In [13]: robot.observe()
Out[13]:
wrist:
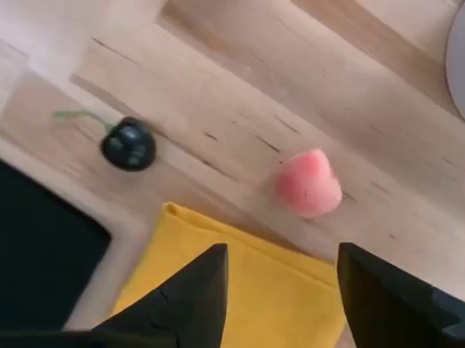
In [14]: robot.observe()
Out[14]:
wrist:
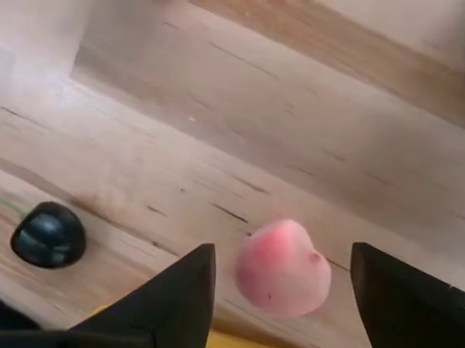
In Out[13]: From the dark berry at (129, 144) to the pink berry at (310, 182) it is three inches.
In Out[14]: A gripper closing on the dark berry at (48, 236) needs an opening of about one inch.
